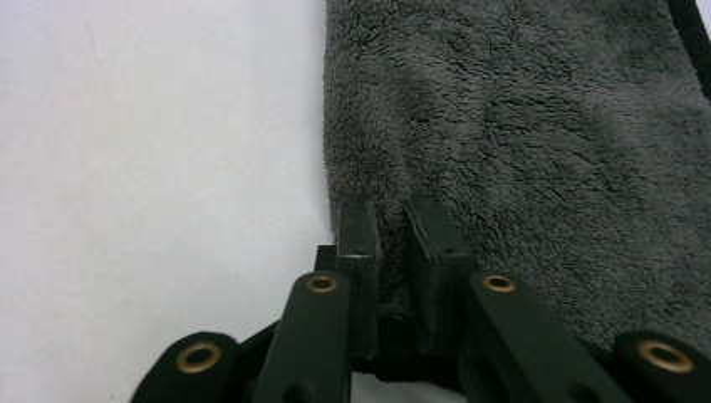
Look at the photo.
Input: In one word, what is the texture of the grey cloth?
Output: Fluffy
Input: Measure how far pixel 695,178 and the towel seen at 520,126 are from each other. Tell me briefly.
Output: 4.9 cm or so.
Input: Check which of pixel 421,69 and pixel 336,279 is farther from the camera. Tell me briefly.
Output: Probably pixel 421,69.
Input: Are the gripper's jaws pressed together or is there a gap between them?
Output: There's a gap between them
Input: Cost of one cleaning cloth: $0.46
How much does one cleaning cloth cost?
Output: One cleaning cloth costs $0.46.
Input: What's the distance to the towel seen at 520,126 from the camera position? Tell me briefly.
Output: 11.2 cm.
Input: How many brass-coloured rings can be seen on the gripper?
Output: There are four brass-coloured rings on the gripper.
